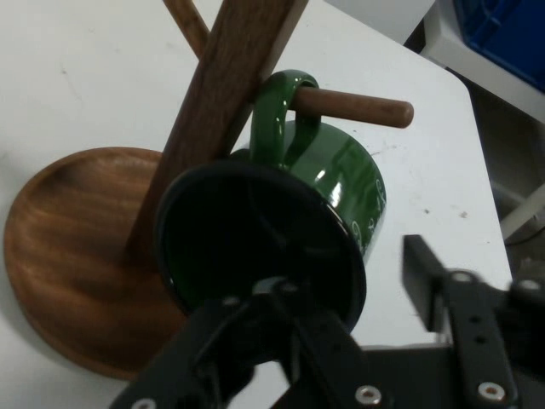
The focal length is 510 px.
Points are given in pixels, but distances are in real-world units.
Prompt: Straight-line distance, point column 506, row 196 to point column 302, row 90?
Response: 121.7 cm.

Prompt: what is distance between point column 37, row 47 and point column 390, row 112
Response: 27.5 cm.

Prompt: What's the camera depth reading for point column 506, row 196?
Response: 126.8 cm.

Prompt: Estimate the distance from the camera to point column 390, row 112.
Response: 17.7 cm.

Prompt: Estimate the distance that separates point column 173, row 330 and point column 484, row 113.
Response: 142.7 cm.

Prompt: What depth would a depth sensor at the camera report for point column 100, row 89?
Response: 35.4 cm.

